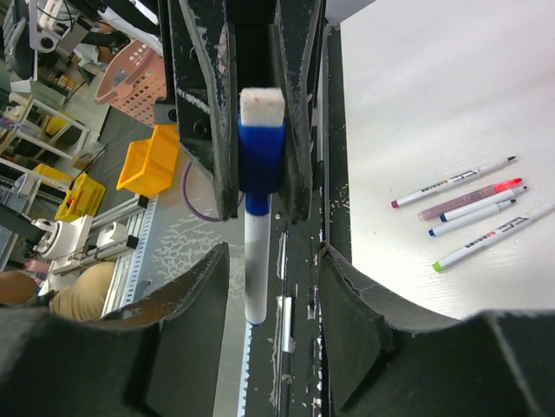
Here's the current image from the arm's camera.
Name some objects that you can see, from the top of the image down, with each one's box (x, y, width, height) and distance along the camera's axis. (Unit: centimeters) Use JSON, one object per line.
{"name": "pink laundry basket", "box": [95, 40, 71, 88], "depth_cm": 80.5}
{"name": "yellow plastic bin", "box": [116, 125, 64, 72], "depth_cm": 75.1}
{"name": "white marker", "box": [391, 156, 125, 52], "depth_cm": 36.9}
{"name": "yellow plastic bin", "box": [33, 163, 40, 19], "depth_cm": 374.9}
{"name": "yellow plastic bin", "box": [55, 174, 51, 48], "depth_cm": 315.1}
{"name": "red marker", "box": [418, 178, 105, 43], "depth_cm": 35.0}
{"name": "white marker", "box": [440, 186, 87, 36], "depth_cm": 33.7}
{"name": "white marker", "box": [428, 200, 88, 36], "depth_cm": 34.1}
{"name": "white marker", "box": [433, 202, 122, 71], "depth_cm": 32.3}
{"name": "white marker", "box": [245, 210, 26, 115], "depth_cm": 11.6}

